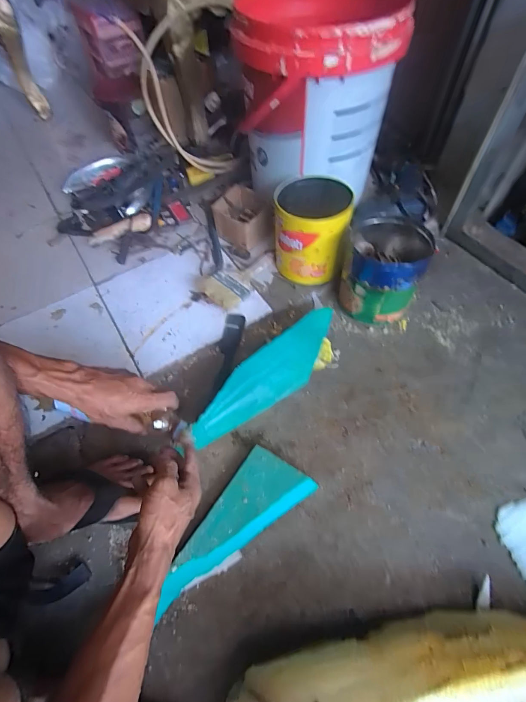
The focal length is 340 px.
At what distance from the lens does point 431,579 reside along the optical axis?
1.444ft

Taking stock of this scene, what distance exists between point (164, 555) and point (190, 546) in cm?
12.9

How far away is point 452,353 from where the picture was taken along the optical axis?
2.161 ft

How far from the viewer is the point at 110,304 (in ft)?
2.454

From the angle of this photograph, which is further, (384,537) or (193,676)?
(384,537)

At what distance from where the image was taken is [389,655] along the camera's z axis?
0.340 m

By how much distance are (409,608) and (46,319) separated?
820mm

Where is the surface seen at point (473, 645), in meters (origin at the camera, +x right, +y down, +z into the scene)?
(0.229, 0.322, 0.345)

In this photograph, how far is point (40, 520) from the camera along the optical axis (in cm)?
44.5

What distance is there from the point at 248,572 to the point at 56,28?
1816mm

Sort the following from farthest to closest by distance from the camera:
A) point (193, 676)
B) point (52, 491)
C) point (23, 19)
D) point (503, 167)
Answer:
point (23, 19), point (503, 167), point (52, 491), point (193, 676)

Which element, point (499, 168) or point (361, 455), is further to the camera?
point (499, 168)

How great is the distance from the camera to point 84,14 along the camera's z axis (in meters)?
0.924

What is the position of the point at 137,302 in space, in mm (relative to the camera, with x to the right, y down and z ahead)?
(-270, -96, 741)

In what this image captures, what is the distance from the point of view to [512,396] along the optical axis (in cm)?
60.2

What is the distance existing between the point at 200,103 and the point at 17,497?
108.8 centimetres

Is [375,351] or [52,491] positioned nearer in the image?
[52,491]

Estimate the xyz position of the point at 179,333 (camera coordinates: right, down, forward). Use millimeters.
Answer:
(-170, -28, 695)

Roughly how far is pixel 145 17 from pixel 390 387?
41.18 inches

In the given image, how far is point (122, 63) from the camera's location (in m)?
0.974

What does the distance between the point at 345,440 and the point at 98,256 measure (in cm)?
69.6

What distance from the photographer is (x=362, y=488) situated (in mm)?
520

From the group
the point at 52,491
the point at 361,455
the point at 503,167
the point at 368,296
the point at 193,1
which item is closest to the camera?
the point at 52,491
